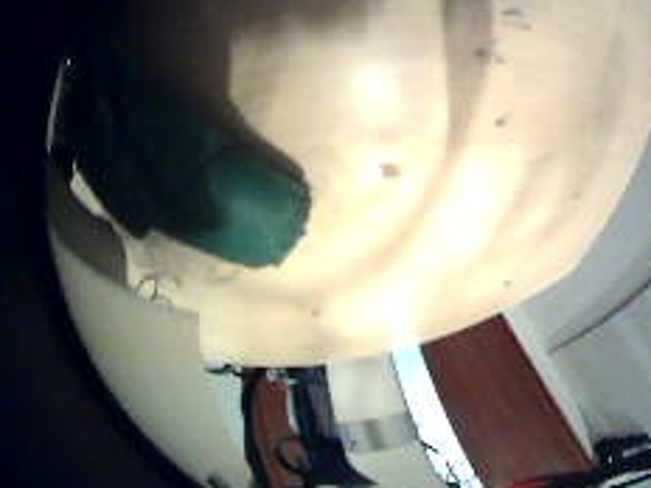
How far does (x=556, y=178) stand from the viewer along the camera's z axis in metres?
0.059

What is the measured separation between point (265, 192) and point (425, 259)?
0.271 feet

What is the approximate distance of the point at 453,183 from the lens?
0.067 m

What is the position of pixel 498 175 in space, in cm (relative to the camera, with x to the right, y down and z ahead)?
(6.8, -2.5, 6.2)

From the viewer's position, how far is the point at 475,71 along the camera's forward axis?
35 millimetres

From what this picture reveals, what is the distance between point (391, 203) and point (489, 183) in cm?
4.3

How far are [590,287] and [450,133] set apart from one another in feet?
3.133

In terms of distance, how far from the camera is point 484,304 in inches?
6.57

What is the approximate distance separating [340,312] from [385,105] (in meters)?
0.126

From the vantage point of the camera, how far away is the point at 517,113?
41mm

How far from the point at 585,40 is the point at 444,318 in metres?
0.220

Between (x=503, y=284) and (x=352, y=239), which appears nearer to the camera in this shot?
(x=352, y=239)

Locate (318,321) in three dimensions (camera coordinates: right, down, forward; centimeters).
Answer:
(-0.7, 5.2, 15.3)

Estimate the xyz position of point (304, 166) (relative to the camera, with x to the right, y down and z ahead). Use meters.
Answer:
(-0.008, -0.023, 0.067)

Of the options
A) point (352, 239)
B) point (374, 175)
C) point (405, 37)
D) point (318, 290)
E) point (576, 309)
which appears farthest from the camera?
point (576, 309)

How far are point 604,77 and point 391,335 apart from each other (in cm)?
23.9

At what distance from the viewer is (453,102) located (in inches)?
1.73

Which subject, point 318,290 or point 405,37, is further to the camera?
point 318,290

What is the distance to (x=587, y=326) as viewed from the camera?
40.5cm

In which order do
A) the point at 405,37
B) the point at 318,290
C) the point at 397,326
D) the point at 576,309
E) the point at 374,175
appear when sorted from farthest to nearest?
the point at 576,309 > the point at 397,326 > the point at 318,290 > the point at 374,175 > the point at 405,37

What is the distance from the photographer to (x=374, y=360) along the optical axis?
0.283 m

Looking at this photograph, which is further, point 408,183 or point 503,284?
point 503,284

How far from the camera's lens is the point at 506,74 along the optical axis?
3.2 cm
